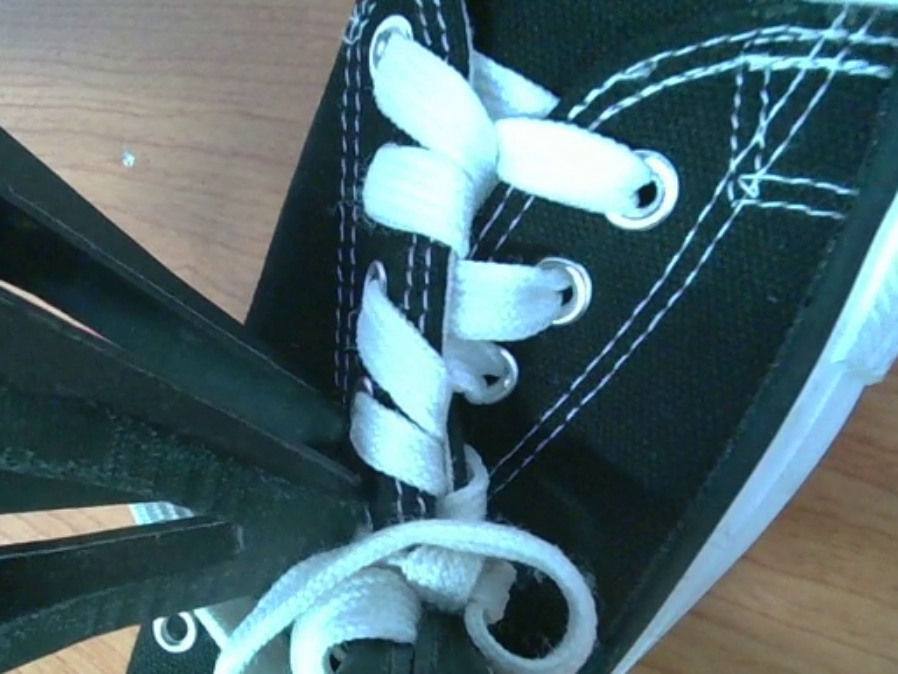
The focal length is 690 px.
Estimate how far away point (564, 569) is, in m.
0.08
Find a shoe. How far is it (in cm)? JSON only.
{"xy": [662, 217], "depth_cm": 8.3}
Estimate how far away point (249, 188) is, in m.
0.16
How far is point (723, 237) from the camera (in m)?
0.08
